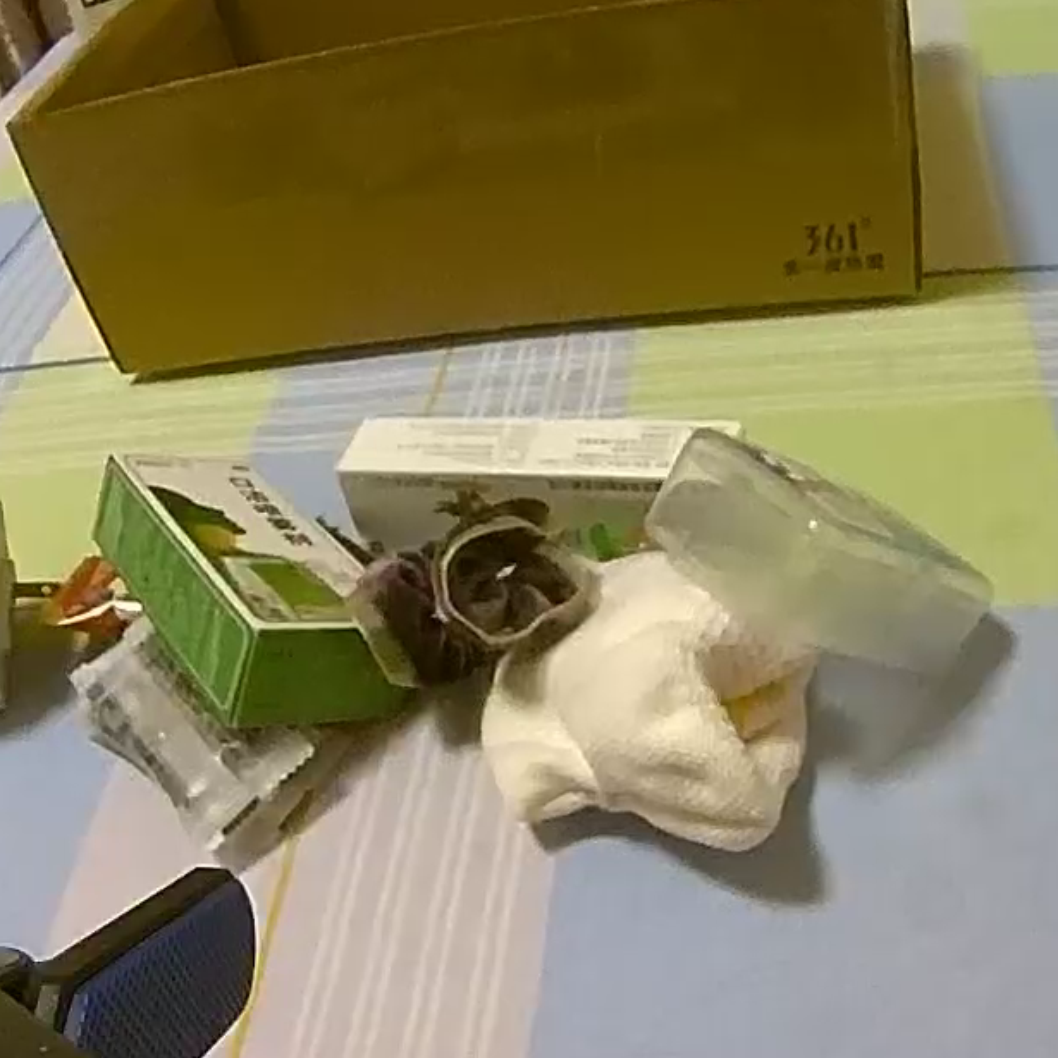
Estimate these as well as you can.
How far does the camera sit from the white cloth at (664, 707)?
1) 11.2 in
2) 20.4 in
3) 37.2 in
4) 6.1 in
1
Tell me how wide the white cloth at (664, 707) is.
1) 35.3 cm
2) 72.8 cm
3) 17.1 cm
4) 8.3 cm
4
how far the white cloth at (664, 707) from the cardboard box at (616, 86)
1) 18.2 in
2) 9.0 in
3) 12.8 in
2
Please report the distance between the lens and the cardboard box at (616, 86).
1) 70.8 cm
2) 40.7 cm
2
